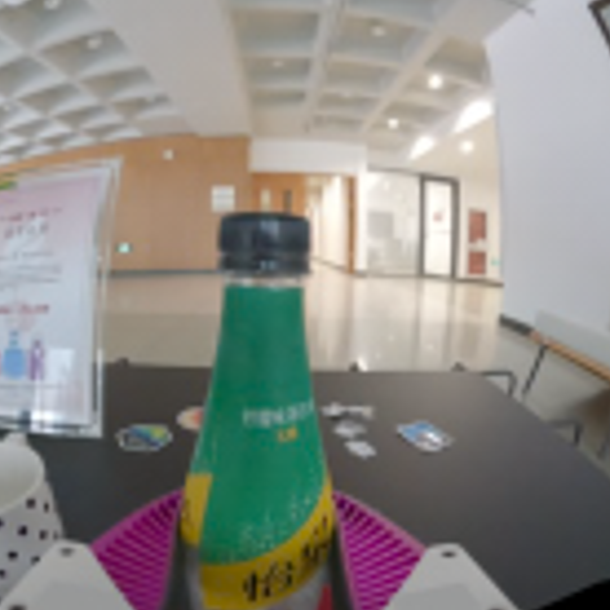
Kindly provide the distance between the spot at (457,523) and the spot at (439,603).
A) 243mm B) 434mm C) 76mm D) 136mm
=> A
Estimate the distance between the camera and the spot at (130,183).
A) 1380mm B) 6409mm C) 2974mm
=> B
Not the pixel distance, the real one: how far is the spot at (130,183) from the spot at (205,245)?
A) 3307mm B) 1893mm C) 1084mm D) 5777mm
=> B
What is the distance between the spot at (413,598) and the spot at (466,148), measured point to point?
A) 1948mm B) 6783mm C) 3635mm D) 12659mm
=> B
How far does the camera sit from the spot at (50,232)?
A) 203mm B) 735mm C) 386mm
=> C
